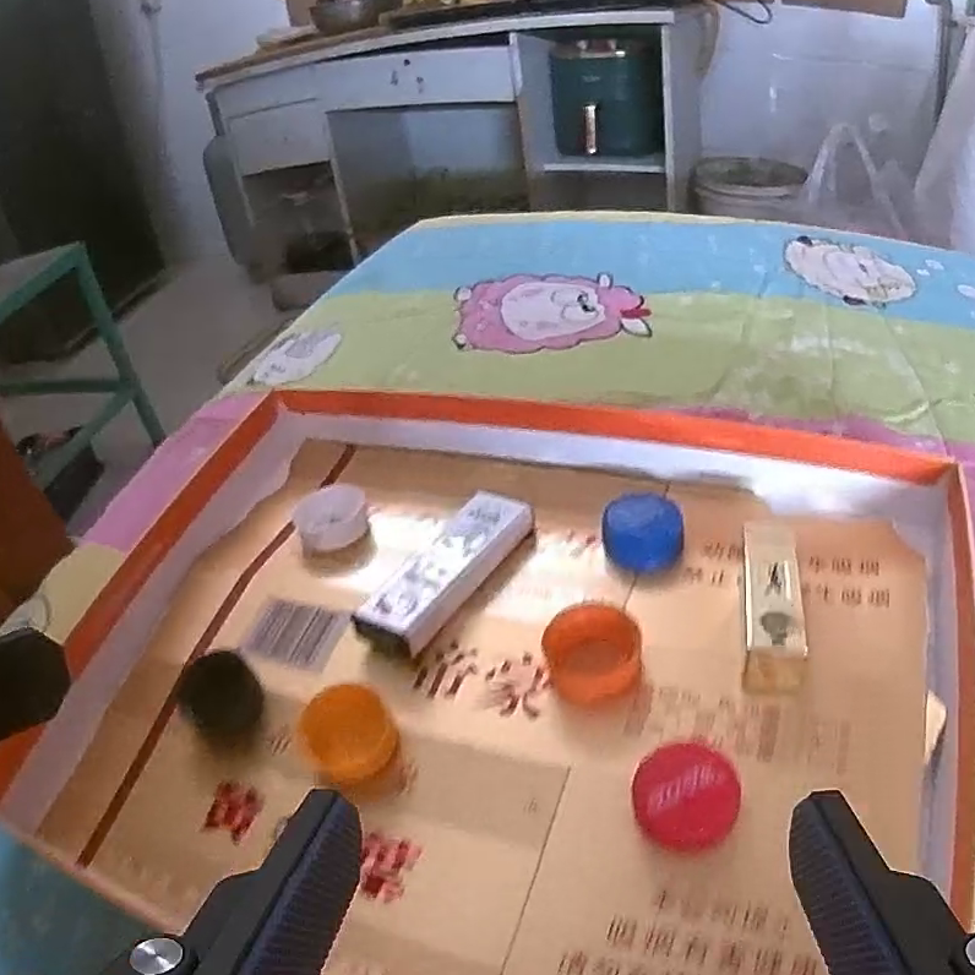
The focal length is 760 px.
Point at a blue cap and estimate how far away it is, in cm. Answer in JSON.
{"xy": [639, 523], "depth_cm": 26.4}
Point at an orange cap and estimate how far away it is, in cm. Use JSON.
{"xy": [592, 644], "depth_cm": 23.1}
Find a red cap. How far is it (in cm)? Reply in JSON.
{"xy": [687, 794], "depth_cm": 19.2}
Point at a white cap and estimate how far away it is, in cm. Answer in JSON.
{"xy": [333, 518], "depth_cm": 28.4}
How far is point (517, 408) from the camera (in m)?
0.294
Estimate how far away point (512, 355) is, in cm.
38.5
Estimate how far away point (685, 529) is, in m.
0.276
